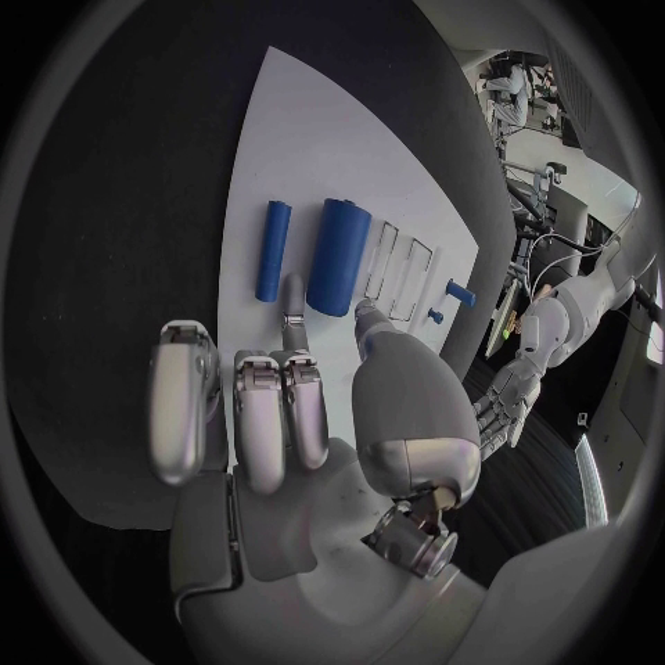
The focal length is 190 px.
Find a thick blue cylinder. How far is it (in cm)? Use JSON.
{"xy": [345, 227], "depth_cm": 10.5}
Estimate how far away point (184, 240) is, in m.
0.090
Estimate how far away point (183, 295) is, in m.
0.102
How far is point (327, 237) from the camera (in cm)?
11.0
